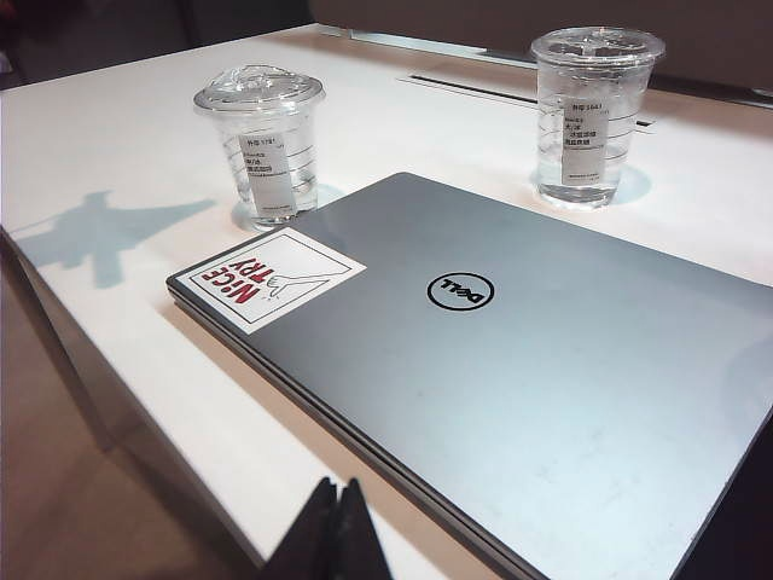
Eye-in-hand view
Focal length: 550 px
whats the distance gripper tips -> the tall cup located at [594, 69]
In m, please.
About 0.376 metres from the tall cup located at [594, 69].
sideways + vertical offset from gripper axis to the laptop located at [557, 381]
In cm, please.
Aligning the claw with the laptop located at [557, 381] in the end effector's frame takes 8.4 centimetres to the right and 9.4 centimetres down.
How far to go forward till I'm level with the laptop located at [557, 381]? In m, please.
0.141 metres in the pointing direction.
